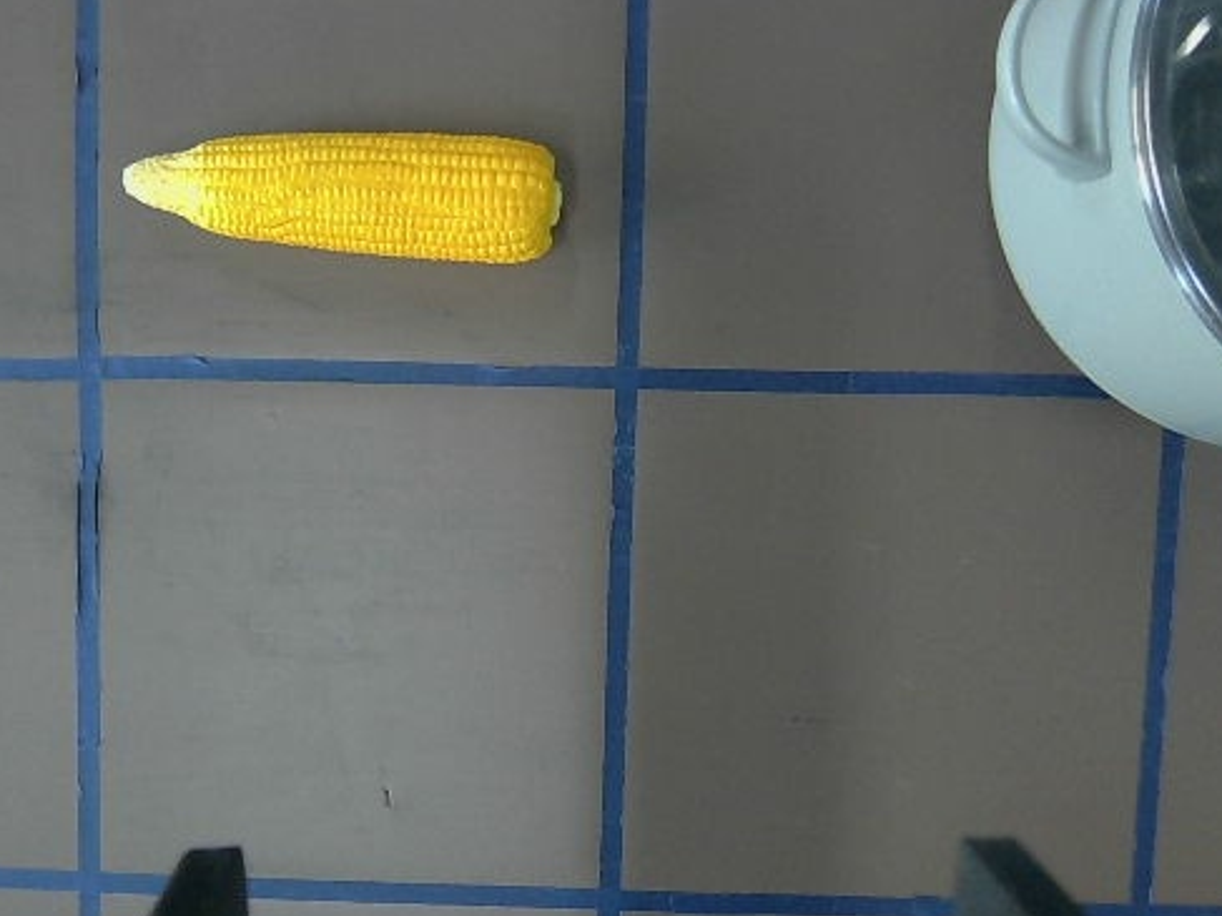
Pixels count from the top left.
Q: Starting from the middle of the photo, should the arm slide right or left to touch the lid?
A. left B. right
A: B.
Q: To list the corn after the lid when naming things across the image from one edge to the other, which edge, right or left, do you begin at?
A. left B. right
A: B.
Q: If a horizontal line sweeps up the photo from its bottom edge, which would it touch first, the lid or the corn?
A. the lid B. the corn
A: B.
